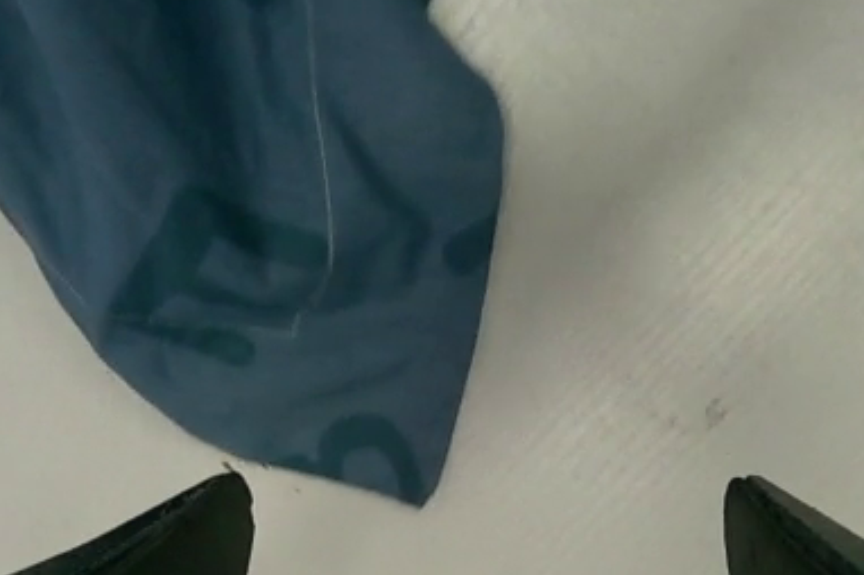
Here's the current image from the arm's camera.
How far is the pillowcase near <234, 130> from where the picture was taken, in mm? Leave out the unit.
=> 233
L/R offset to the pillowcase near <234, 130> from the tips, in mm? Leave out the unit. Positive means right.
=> -72
